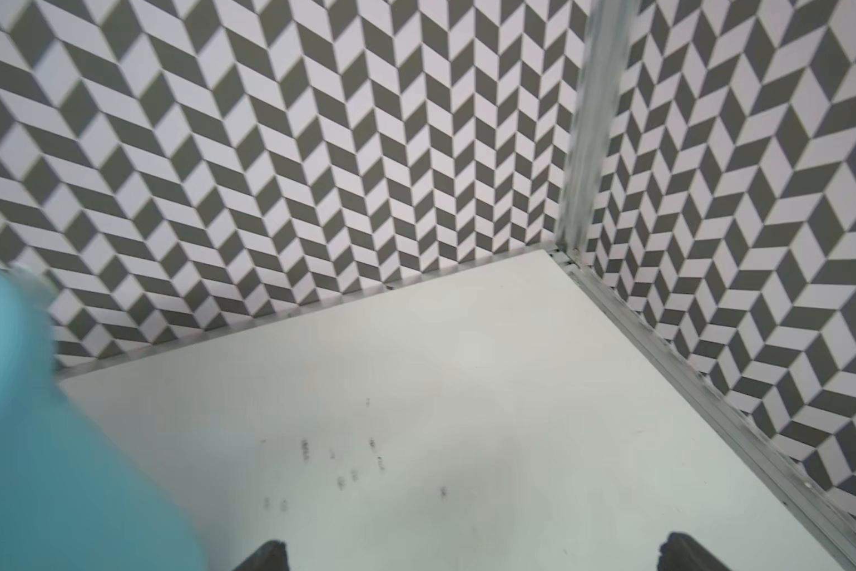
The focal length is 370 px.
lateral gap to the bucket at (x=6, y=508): left by 12.7 centimeters
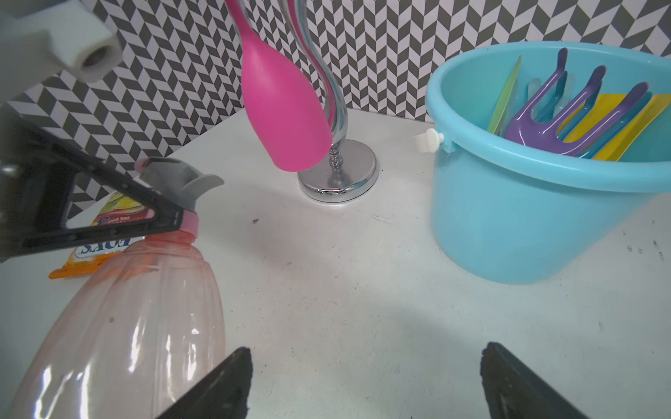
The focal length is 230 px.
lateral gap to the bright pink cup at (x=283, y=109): left by 7.4 centimeters
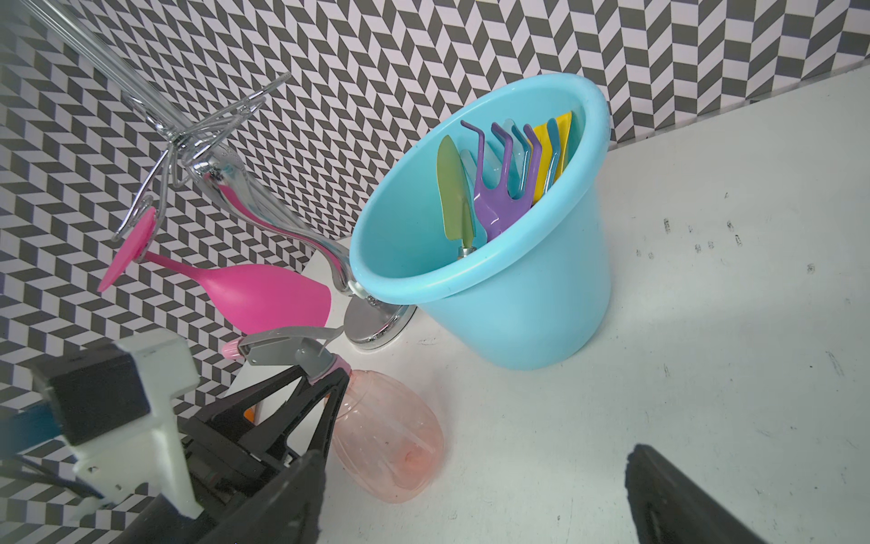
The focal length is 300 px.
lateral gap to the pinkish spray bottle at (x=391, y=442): left by 6.2 centimeters
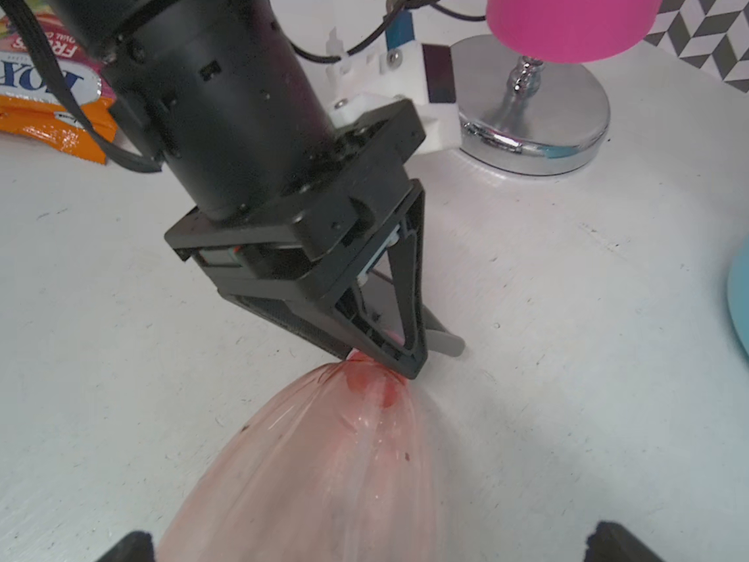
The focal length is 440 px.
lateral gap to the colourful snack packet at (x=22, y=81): left by 21.7 centimeters
